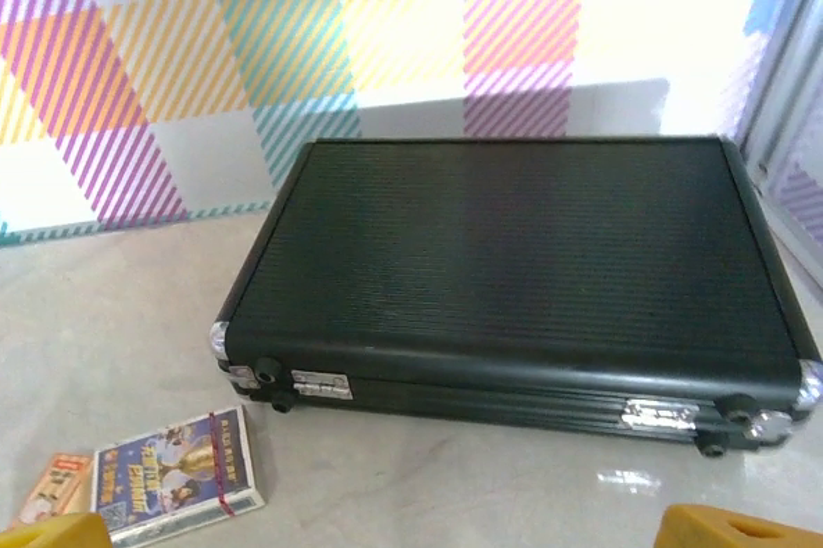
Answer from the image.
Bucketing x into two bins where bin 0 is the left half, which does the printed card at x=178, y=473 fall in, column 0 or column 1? column 0
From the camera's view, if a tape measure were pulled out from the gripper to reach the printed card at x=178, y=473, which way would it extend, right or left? left
